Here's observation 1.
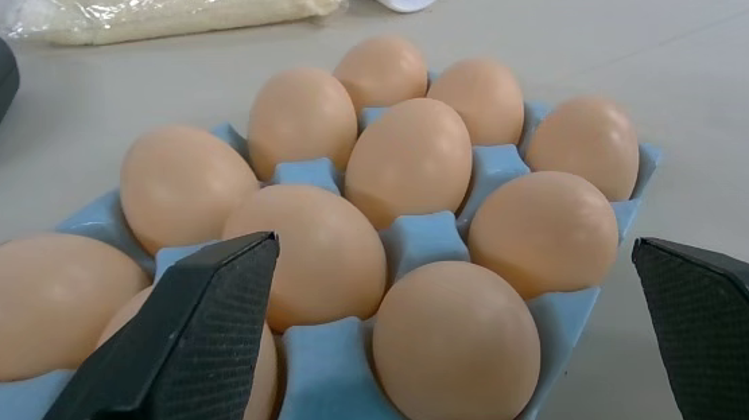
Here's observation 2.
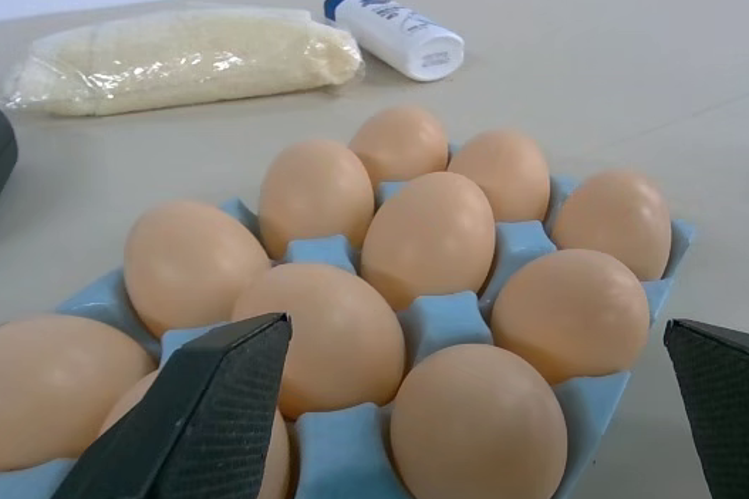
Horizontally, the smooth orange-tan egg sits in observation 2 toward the right.
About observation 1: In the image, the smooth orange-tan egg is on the right.
